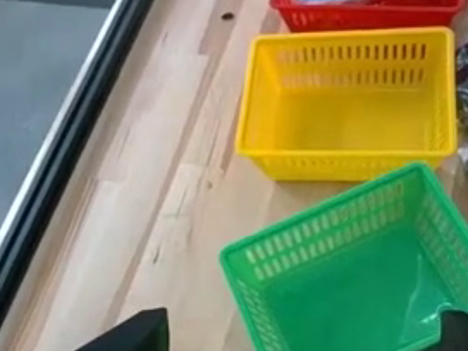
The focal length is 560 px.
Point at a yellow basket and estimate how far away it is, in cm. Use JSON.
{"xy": [348, 114], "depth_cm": 46.0}
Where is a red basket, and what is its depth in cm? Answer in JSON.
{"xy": [398, 9], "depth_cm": 42.8}
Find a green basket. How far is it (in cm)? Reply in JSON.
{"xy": [348, 276], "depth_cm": 40.5}
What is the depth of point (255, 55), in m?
0.43
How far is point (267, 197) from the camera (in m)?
0.45
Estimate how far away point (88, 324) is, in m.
0.43
